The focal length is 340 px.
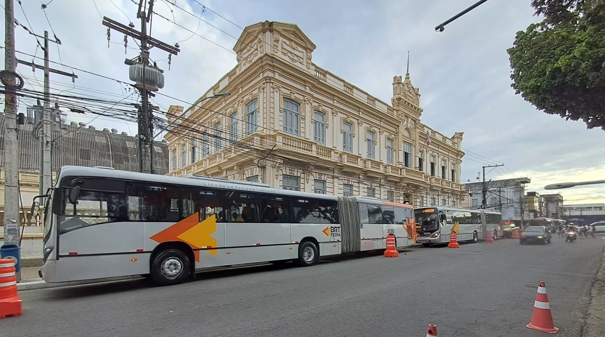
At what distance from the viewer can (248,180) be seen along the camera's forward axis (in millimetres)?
19891

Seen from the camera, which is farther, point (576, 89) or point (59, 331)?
point (576, 89)

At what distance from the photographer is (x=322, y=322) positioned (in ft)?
17.3

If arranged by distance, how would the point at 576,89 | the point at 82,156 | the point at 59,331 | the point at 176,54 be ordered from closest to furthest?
the point at 59,331 → the point at 576,89 → the point at 176,54 → the point at 82,156

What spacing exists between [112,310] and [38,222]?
11834 mm

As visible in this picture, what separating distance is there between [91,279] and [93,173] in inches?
96.2

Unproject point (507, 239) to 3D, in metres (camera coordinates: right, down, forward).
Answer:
(19.18, 6.69, 31.62)

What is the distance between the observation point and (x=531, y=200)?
71750mm

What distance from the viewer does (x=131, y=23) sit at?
1357 centimetres

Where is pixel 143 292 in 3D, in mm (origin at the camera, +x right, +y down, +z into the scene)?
(-3664, 2864, 7797)

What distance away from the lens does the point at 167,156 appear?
43.9 metres

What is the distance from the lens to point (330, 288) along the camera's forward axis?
7895mm

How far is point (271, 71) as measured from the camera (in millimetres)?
18859

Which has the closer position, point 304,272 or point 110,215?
point 110,215

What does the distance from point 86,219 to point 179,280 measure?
271 centimetres

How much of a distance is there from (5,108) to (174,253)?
6.55 meters

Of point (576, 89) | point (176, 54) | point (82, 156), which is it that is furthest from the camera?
point (82, 156)

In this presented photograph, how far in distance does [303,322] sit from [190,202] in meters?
5.63

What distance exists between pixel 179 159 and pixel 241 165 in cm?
1225

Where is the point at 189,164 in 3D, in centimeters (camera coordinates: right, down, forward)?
(-919, -34, 2748)

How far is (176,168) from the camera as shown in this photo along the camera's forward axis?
3095 centimetres

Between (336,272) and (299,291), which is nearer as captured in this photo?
(299,291)

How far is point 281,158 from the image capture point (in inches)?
746
